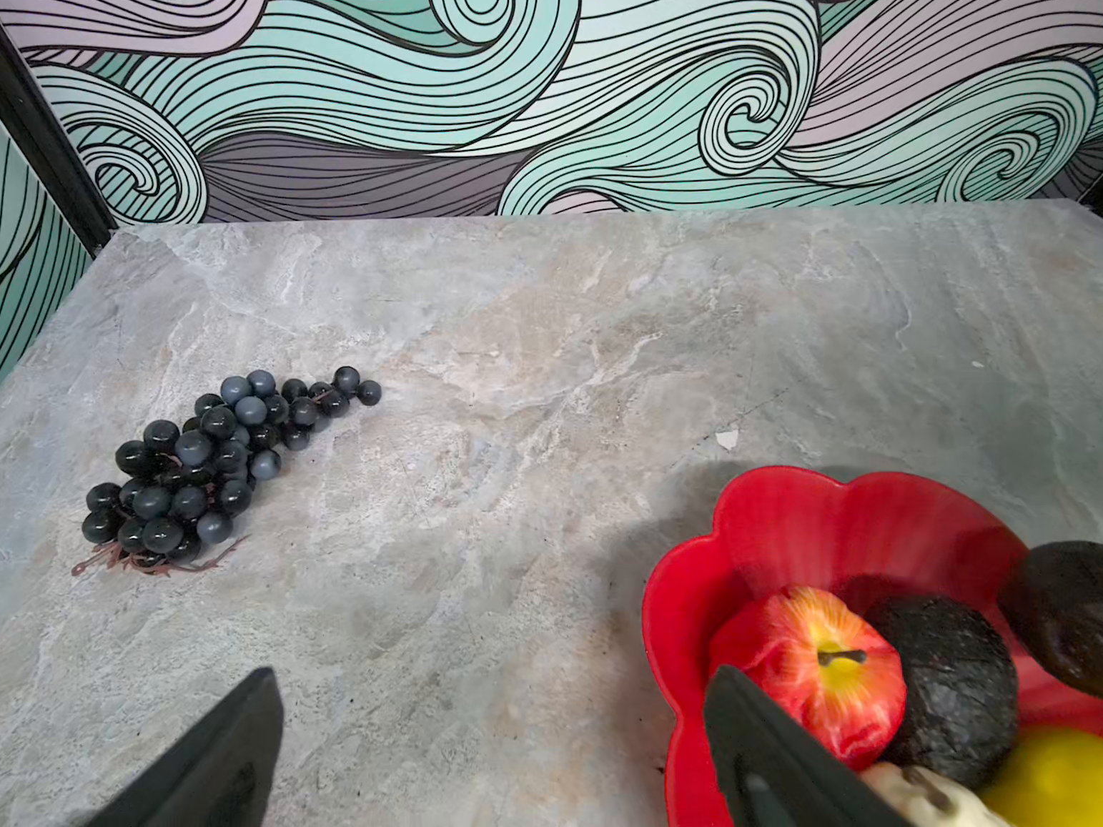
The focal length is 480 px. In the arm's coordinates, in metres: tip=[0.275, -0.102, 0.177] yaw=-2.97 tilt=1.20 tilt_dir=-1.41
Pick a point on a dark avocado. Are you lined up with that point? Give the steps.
Dark avocado: at (958, 730)
Going straight down, the gripper lands at: (483, 795)
Gap right in the picture ≈ 0.198 m
Gap up in the picture ≈ 0.012 m
Picture right, in the arm's axes = (cos(yaw), sin(yaw)) = (cos(-2.97), sin(-2.97)) = (-0.985, -0.171)
Picture up, in the arm's axes = (-sin(yaw), cos(yaw)) = (0.171, -0.985)
Move = gap right × picture right + gap up × picture up = 0.198 × (-0.985, -0.171) + 0.012 × (0.171, -0.985) = (-0.193, -0.046) m
Goal = tip + move = (0.275, -0.102) + (-0.193, -0.046) = (0.082, -0.148) m
Length of the move = √((-0.193)² + (-0.046)²) = 0.198 m
Lined up (within 0.02 m)? 0.198 ≥ 0.02, so no
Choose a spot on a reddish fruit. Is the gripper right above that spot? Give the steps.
Reddish fruit: at (820, 661)
Going straight down, the gripper lands at: (483, 795)
Gap right in the picture ≈ 0.135 m
Gap up in the picture ≈ 0.031 m
Picture right, in the arm's axes = (cos(yaw), sin(yaw)) = (cos(-2.97), sin(-2.97)) = (-0.985, -0.171)
Picture up, in the arm's axes = (-sin(yaw), cos(yaw)) = (0.171, -0.985)
Move = gap right × picture right + gap up × picture up = 0.135 × (-0.985, -0.171) + 0.031 × (0.171, -0.985) = (-0.128, -0.054) m
Goal = tip + move = (0.275, -0.102) + (-0.128, -0.054) = (0.147, -0.156) m
Length of the move = √((-0.128)² + (-0.054)²) = 0.139 m
Lined up (within 0.02 m)? 0.139 ≥ 0.02, so no
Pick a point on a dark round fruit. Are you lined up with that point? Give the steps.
Dark round fruit: at (100, 497)
Going straight down, the gripper lands at: (483, 795)
Gap right in the picture ≈ -0.223 m
Gap up in the picture ≈ 0.130 m
Picture right, in the arm's axes = (cos(yaw), sin(yaw)) = (cos(-2.97), sin(-2.97)) = (-0.985, -0.171)
Picture up, in the arm's axes = (-sin(yaw), cos(yaw)) = (0.171, -0.985)
Move = gap right × picture right + gap up × picture up = -0.223 × (-0.985, -0.171) + 0.130 × (0.171, -0.985) = (0.242, -0.090) m
Goal = tip + move = (0.275, -0.102) + (0.242, -0.090) = (0.517, -0.192) m
Length of the move = √(0.242² + (-0.090)²) = 0.258 m
Lined up (within 0.02 m)? 0.258 ≥ 0.02, so no
